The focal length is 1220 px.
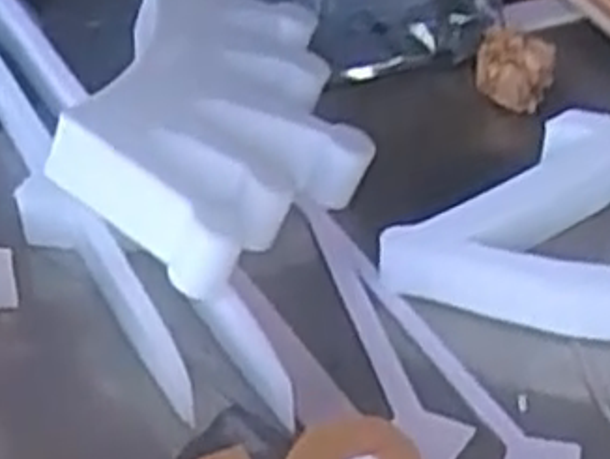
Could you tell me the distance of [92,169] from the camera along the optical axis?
0.65 meters

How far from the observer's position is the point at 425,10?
0.90 meters

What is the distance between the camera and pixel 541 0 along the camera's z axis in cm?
92.9

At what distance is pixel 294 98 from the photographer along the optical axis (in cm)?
79.7

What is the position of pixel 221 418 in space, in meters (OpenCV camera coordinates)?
(-0.043, 0.098, 0.635)

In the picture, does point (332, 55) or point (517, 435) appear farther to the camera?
point (332, 55)

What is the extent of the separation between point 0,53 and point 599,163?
40.1 cm

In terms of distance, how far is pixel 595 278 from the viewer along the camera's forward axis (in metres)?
0.69

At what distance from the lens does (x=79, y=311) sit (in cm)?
75.3

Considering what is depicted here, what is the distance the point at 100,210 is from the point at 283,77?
0.19 metres

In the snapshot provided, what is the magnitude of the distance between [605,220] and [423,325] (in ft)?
0.45

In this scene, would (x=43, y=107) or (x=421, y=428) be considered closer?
(x=421, y=428)

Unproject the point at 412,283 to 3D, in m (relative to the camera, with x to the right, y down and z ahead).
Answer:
(0.062, 0.031, 0.700)

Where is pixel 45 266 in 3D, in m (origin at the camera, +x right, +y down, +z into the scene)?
(-0.156, 0.023, 0.742)

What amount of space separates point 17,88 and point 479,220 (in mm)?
323

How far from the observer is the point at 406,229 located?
27.29 inches

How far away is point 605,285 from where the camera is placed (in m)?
0.69

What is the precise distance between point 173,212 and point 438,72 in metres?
0.30

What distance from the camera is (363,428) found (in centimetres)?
53.0

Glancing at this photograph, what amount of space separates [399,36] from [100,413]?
369mm

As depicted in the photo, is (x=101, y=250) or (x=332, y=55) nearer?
(x=101, y=250)
